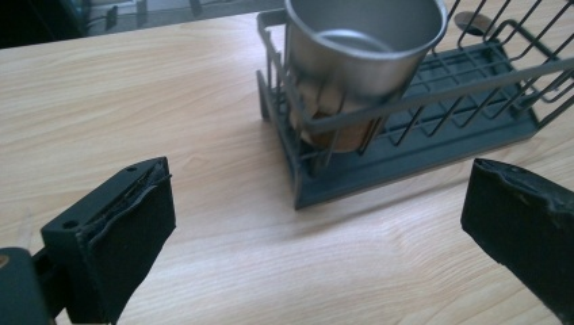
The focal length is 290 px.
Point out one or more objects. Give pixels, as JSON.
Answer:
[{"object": "dark wire basket", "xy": [406, 159]}, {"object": "shiny metal cup", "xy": [366, 46]}]

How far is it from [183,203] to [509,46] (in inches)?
15.26

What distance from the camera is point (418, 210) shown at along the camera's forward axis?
0.228 metres

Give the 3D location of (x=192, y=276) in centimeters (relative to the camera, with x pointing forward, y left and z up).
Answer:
(19.9, 6.4, -7.7)

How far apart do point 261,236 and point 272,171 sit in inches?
2.14

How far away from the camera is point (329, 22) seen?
18.0cm

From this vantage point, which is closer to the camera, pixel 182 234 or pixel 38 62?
pixel 182 234

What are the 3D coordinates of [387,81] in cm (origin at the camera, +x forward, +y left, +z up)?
(13.6, -4.7, 3.8)

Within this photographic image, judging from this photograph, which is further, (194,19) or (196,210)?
(194,19)

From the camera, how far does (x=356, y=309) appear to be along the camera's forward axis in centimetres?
19.1

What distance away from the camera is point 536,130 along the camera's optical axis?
25.4cm

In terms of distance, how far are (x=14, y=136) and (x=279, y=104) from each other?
0.234 meters

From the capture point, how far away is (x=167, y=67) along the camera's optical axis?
30.0cm

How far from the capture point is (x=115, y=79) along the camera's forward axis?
0.948 feet

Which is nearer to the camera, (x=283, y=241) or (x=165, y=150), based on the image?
(x=283, y=241)

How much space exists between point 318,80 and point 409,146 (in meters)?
0.127

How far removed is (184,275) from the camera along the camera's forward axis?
0.199 metres

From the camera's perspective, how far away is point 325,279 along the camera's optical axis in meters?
0.200
